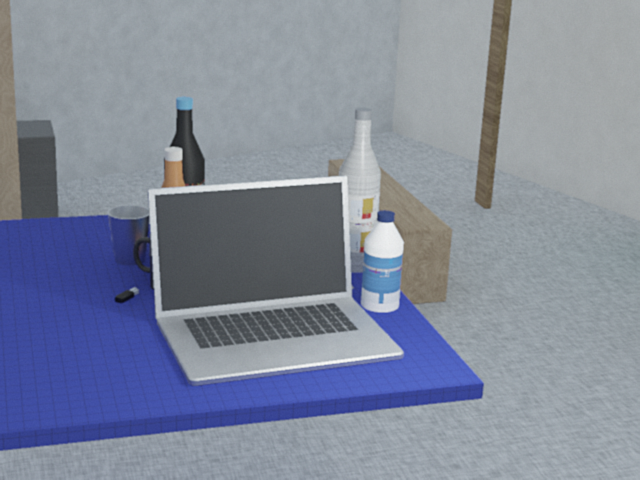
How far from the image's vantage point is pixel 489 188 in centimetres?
480.7

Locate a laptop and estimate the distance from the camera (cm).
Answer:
[259, 280], 185.6 cm

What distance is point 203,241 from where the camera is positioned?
1816mm

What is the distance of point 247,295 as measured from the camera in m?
1.852

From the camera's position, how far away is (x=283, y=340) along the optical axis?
5.714ft

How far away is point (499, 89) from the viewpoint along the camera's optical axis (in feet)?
15.273

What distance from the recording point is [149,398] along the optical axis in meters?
1.572

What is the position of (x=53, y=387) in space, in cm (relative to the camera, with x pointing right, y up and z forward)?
(-38.4, -21.2, 159.1)

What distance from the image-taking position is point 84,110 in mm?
4909

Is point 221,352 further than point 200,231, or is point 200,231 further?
point 200,231

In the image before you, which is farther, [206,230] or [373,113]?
[373,113]

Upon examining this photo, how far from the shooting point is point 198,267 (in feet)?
5.963

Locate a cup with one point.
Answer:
[128, 232]

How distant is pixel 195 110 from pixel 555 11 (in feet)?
5.653

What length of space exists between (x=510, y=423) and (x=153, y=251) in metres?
1.590

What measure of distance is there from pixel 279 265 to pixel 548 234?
2881 millimetres

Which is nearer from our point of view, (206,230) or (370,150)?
(206,230)

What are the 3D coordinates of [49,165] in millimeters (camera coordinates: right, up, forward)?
(-1056, 291, 4313)

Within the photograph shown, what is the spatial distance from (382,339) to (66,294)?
559mm
